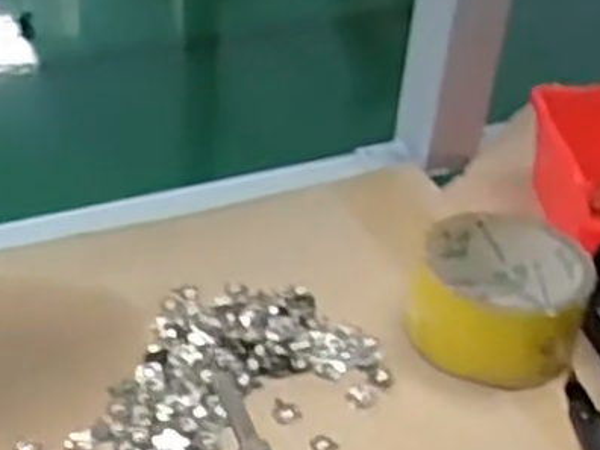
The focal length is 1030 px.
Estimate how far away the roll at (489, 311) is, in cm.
52.3
